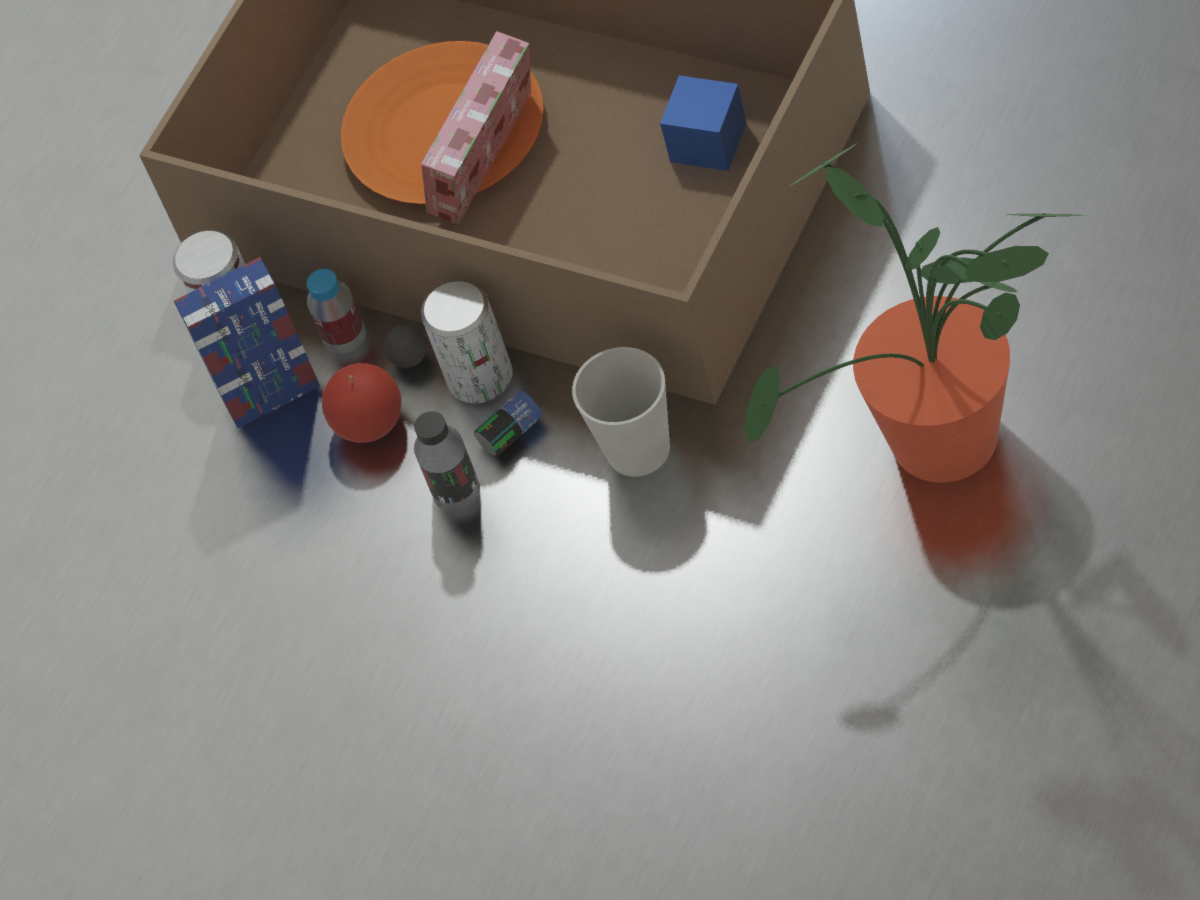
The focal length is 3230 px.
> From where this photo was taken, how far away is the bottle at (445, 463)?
Depth: 3.03 m.
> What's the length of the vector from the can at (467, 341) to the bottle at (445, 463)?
0.13 m or so.
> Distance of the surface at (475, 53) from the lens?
Somewhere near 3.39 m.
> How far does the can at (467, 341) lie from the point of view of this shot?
Its depth is about 3.07 m.
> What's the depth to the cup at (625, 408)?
Looks like 3.09 m.
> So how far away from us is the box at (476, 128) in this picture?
Roughly 3.21 m from the viewpoint.
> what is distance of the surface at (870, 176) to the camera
That's 3.23 m.
